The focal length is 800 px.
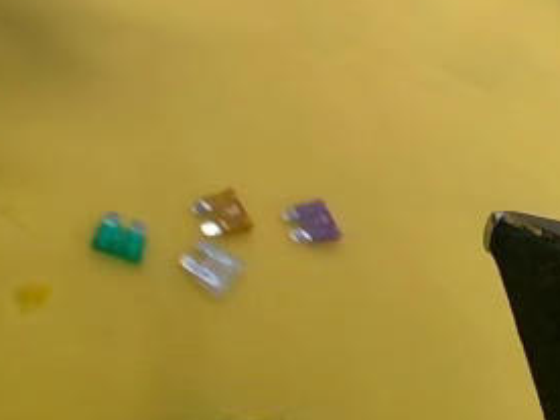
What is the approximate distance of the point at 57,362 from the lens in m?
0.235

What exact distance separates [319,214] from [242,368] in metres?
0.079

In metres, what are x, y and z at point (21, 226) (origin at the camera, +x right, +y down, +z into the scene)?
(-0.086, 0.006, 0.258)

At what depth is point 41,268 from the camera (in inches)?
9.89

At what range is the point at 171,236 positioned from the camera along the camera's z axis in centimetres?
28.1

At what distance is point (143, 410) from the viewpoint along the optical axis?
23.8cm

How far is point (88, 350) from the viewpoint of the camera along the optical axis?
9.50 inches

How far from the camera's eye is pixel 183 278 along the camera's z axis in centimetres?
27.2

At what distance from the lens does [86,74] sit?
312mm

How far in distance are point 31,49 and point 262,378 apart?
15.7 cm

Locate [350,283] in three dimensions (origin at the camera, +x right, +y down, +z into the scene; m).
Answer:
(0.024, 0.027, 0.302)

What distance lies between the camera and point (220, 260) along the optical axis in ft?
0.929

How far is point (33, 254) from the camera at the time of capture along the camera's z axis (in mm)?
253

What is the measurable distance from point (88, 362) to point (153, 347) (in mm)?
22

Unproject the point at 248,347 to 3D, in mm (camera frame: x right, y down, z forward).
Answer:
(-11, 45, 267)
